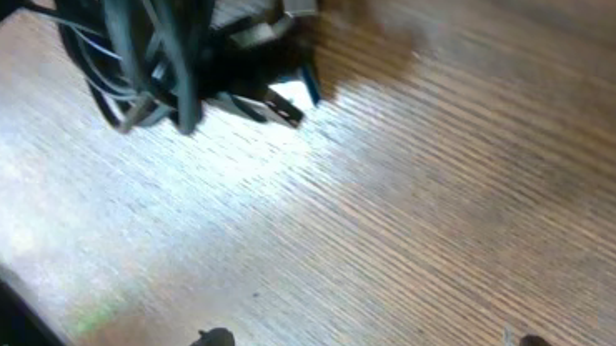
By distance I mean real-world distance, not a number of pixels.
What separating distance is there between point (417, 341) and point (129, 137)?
5.54 inches

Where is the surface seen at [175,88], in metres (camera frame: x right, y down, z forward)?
(-0.032, -0.021, 0.138)

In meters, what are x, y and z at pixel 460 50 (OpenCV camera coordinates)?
(0.033, -0.026, 0.111)

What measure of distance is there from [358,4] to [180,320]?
181 millimetres

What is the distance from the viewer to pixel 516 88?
0.11m

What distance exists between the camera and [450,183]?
125 mm

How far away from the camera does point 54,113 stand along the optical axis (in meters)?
0.27

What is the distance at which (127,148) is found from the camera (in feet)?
0.76

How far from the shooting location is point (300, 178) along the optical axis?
162 millimetres

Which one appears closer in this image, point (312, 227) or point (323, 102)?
point (323, 102)

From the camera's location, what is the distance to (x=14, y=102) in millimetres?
299

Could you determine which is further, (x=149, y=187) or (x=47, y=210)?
(x=47, y=210)

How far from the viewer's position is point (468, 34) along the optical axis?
0.11 metres

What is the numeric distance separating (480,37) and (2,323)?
0.44 meters

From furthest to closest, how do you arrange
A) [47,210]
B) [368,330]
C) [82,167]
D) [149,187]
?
[47,210]
[82,167]
[149,187]
[368,330]

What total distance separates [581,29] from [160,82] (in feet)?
0.32

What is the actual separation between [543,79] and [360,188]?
0.06 meters

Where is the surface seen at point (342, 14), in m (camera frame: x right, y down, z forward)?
(0.009, -0.039, 0.130)

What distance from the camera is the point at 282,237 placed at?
0.588ft

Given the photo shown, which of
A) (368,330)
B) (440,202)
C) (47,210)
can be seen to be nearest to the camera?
(440,202)

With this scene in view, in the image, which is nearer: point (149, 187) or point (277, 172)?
point (277, 172)

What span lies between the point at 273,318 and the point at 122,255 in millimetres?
106

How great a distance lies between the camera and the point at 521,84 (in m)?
0.10
